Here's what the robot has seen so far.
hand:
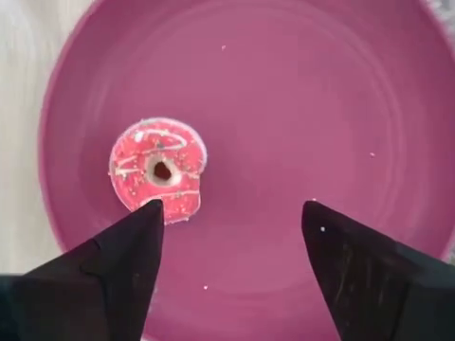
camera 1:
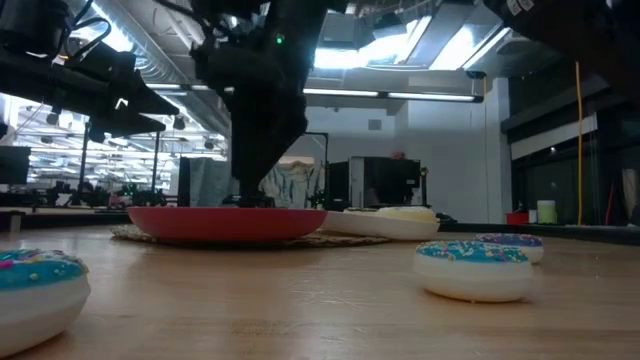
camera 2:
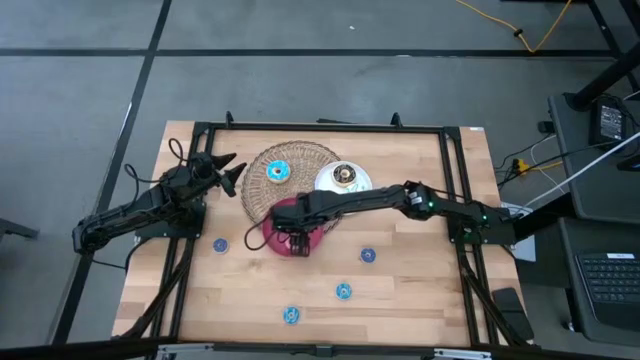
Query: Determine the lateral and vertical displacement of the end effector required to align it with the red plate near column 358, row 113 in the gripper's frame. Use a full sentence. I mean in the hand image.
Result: To center the red plate near column 358, row 113 on the tool axis, the gripper moves 7.3 centimeters right and 2.7 centimeters up.
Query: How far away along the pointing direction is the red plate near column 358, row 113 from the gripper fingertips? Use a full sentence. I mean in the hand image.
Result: The red plate near column 358, row 113 lies ahead of the gripper tips, along the gripper axis, by 7.1 centimeters.
